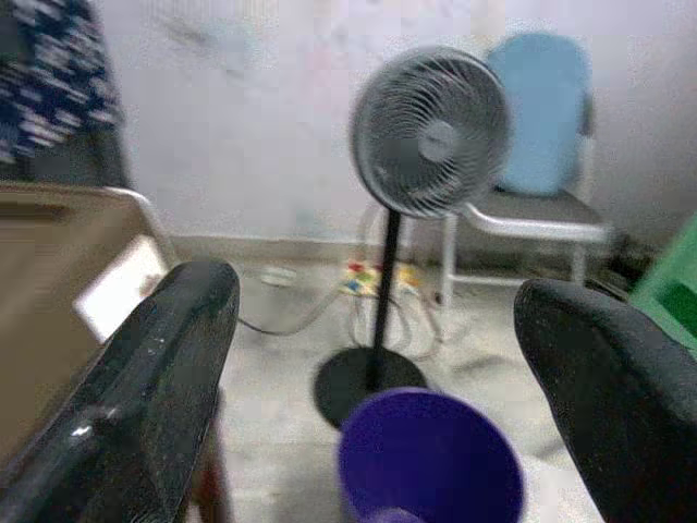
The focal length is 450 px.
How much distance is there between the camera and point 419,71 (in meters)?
0.667

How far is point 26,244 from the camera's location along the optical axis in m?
0.311

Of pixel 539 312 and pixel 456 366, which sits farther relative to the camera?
pixel 456 366

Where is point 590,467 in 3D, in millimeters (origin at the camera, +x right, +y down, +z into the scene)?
(41, 35, 75)

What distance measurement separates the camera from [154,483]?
6.3 centimetres

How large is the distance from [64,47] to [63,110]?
5.27 inches

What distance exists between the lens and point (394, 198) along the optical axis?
2.406ft

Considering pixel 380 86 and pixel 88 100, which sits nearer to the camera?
pixel 380 86

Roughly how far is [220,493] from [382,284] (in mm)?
493

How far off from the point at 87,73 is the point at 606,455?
1.286m

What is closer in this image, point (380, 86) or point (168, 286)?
point (168, 286)

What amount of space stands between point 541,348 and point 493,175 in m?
0.716

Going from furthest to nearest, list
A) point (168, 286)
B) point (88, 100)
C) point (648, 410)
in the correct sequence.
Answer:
point (88, 100) > point (168, 286) > point (648, 410)

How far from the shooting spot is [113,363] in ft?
0.199

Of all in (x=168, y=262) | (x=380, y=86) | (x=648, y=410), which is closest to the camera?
(x=648, y=410)

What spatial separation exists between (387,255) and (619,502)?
2.807ft

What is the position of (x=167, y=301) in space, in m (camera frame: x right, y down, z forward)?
(-0.031, 0.007, 0.075)

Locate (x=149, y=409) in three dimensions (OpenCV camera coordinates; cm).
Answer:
(-2.7, 2.0, 5.9)

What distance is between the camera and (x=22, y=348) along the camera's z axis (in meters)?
0.256

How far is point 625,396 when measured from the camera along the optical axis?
0.066 metres

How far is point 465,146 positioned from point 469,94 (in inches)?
3.17

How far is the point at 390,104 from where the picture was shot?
2.224 ft

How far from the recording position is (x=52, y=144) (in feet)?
3.168
